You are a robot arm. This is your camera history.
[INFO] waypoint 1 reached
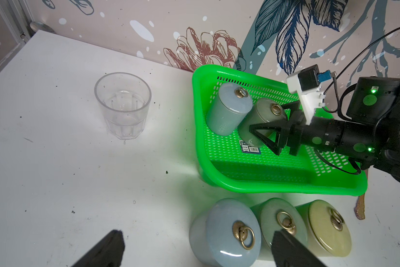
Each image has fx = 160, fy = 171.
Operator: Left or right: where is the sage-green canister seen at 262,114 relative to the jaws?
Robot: right
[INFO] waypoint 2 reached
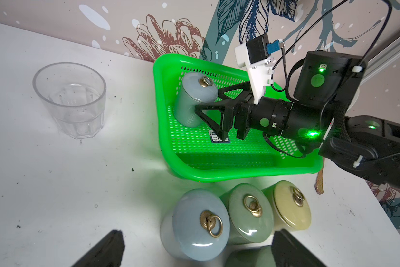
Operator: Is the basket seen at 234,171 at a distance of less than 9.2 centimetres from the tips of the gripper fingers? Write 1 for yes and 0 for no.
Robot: 0
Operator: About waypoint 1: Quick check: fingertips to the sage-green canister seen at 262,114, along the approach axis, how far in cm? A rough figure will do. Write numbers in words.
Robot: twenty-six centimetres
